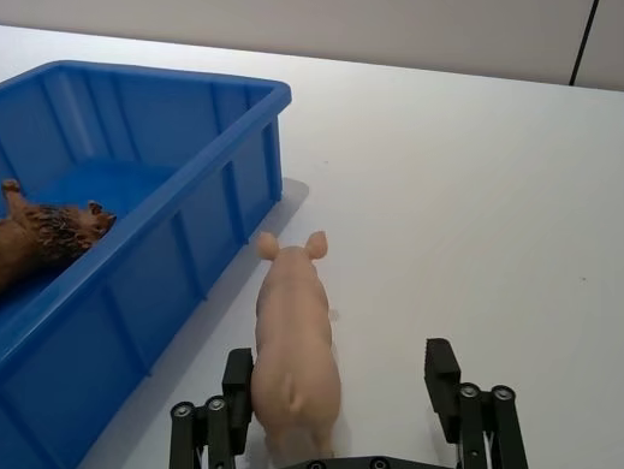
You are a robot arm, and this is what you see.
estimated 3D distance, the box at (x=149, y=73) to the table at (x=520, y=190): 251 mm
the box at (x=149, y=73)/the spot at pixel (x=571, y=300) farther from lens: the box at (x=149, y=73)
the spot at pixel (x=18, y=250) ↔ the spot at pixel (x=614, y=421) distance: 272 mm
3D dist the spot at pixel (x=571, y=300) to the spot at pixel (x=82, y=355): 217 mm
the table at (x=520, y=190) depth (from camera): 310 mm
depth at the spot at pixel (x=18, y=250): 230 mm
